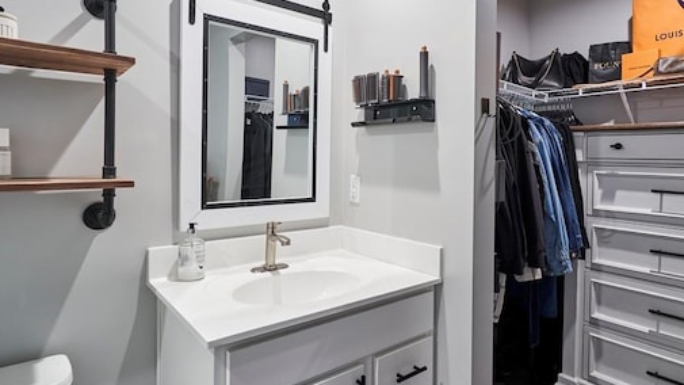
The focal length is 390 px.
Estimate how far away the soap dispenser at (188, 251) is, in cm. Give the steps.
Opposite edges: (190, 222), (190, 281)
Physical size ≈ 20.9 cm
Apparent size = 281 - 222 = 59 px
Distance from the camera = focal length · physical size / apparent size = 390 · 20.9 / 59 = 138.2 cm
